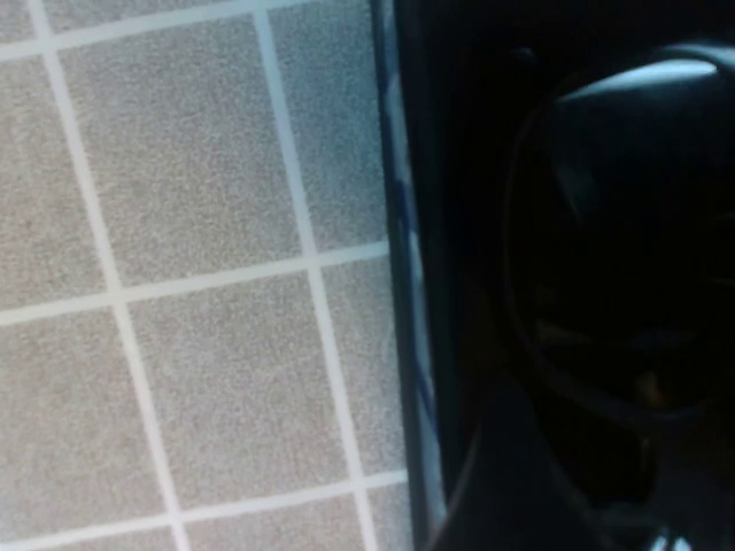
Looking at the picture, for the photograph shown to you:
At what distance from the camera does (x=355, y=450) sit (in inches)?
5.67

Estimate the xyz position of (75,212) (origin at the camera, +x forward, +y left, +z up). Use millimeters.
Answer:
(134, 54, 14)

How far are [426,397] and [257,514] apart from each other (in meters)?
0.045

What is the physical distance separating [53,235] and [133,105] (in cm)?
3.0

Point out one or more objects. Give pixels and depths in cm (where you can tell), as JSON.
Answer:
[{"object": "glasses", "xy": [626, 241]}, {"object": "checked tablecloth", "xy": [196, 264], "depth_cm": 13.6}]

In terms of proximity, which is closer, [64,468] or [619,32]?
[619,32]

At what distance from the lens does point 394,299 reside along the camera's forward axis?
0.454 ft

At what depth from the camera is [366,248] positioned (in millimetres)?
136

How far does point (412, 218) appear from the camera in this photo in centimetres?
13.0

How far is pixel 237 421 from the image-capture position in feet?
0.467

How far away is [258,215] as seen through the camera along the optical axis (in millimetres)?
135

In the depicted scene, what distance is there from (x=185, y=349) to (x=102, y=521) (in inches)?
1.64

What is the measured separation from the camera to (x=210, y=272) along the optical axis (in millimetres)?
137

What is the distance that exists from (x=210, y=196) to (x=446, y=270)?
1.87 inches

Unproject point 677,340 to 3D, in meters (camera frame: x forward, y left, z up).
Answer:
(0.129, -0.059, -0.011)

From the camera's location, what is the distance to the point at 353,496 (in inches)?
5.74
